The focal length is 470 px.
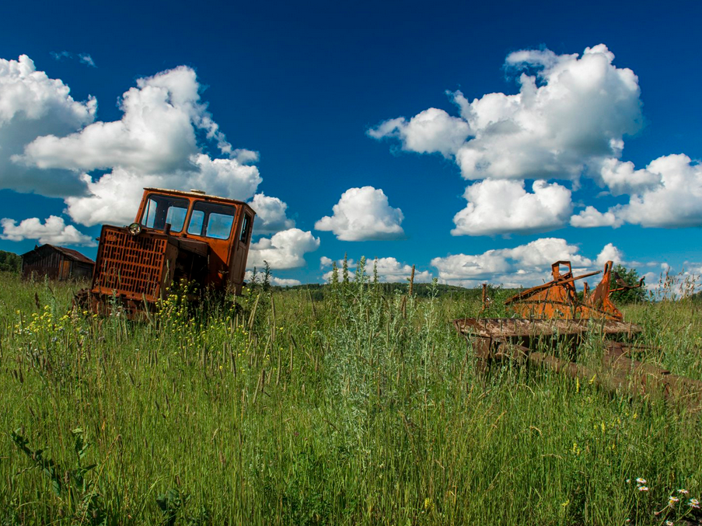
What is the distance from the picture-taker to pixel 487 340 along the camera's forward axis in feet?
15.3

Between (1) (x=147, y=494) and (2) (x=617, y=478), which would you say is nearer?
(1) (x=147, y=494)

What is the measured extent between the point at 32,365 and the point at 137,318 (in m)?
3.71

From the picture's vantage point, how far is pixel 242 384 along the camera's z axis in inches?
144

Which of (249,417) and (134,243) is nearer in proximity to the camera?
(249,417)

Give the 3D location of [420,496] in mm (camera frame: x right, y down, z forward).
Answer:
(323, 1085, 2176)

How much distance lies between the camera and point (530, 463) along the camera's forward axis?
2.72 meters

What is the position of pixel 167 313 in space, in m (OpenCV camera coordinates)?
(-2.42, 0.67, 6.18)

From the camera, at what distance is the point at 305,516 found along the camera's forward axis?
79.0 inches

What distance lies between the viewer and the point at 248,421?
7.73ft

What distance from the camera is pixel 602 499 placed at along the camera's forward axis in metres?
2.44

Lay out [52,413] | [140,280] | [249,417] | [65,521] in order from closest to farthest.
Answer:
[65,521], [249,417], [52,413], [140,280]

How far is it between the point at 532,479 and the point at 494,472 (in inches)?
7.9

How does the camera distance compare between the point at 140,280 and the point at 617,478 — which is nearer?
the point at 617,478

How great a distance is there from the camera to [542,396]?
143 inches

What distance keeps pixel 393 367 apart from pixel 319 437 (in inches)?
24.2

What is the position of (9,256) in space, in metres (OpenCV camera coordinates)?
(-41.27, -0.71, 56.63)

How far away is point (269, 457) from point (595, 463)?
71.8 inches

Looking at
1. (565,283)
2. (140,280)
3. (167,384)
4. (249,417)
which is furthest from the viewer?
(565,283)

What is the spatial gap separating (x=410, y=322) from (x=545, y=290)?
26.0 ft

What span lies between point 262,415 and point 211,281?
6.31 metres

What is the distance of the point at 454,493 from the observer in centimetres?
214

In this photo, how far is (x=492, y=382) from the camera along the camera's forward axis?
3.66 metres
